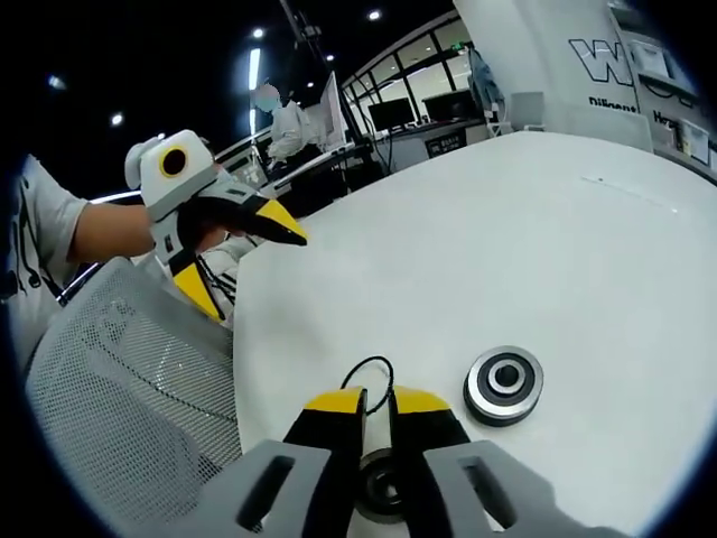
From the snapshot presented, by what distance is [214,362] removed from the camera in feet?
0.686

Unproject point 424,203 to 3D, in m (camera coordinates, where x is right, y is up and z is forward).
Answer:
(0.089, 0.115, 0.360)

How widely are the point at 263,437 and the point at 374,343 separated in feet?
0.368

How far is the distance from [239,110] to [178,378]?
4.936m

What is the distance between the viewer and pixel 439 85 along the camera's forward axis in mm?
2720

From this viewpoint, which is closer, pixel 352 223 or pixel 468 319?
pixel 468 319

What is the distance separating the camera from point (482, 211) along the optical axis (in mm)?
278

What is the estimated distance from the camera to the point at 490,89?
1509mm

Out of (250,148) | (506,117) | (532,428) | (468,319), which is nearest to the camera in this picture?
(532,428)

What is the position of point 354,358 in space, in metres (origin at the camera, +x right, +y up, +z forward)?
(-0.010, -0.061, 0.168)

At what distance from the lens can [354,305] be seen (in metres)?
0.218

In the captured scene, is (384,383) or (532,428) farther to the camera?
(384,383)

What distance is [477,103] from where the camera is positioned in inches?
69.45

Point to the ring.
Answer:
(383,363)

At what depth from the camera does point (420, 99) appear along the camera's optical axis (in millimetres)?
3174

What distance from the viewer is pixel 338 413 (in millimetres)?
78

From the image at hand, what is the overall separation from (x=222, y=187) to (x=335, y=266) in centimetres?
16.3
